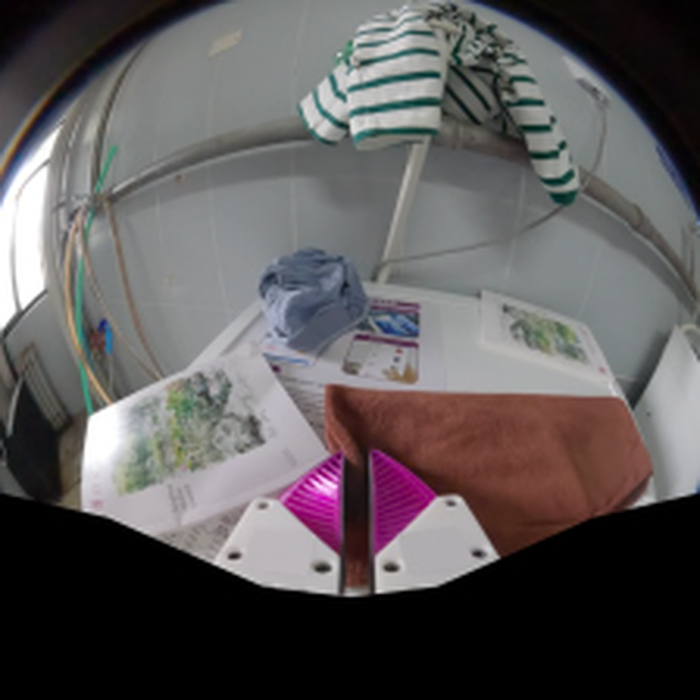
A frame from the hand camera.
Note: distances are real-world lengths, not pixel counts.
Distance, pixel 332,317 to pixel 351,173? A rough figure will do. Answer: Approx. 10 inches.
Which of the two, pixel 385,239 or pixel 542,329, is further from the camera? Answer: Pixel 385,239.
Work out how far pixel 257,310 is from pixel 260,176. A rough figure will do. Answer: Approx. 11 inches.
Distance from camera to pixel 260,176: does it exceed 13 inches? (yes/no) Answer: Yes.
